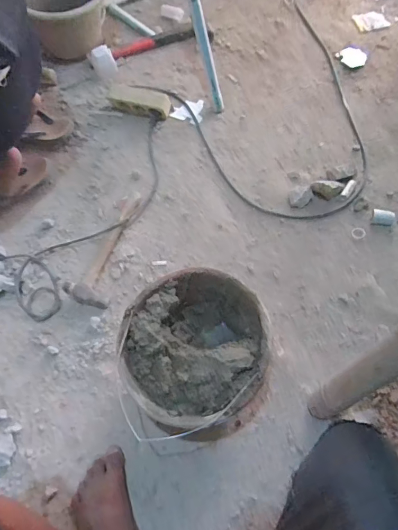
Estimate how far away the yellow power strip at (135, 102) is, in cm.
104.5
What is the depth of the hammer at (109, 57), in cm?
112.8
